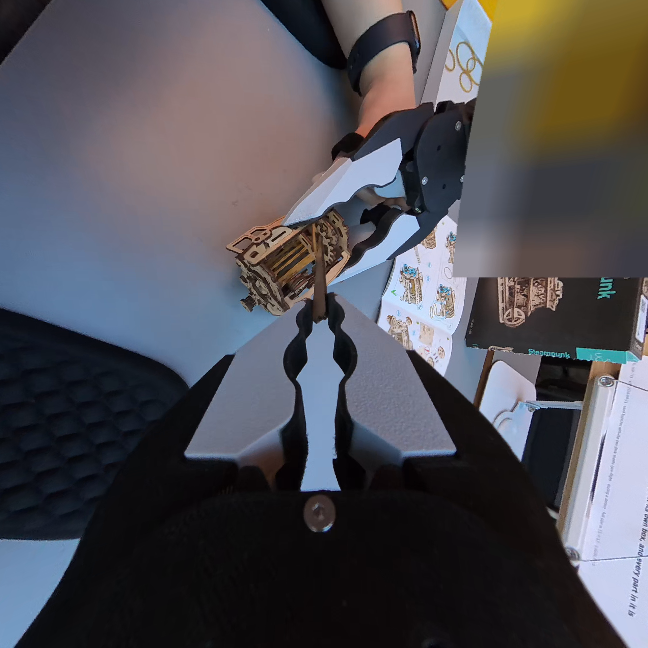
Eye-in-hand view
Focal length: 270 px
The distance between the camera and the point at 98,399 comes out to 0.19m.
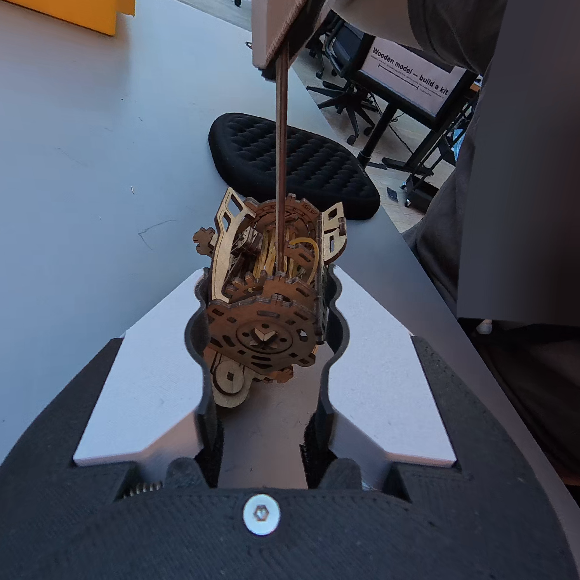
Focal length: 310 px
The distance between the camera and the point at 99,381 comes out to 0.07m.
